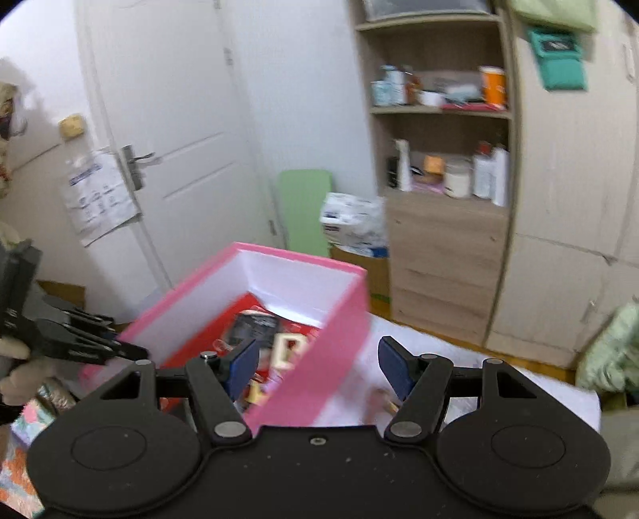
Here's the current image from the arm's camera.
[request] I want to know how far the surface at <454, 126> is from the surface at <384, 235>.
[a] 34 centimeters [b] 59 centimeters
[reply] b
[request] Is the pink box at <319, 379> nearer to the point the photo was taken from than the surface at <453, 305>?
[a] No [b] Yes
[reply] b
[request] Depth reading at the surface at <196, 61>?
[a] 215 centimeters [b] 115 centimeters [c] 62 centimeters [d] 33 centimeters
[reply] b
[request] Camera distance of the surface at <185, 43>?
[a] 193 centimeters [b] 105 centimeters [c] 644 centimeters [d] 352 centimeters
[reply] b
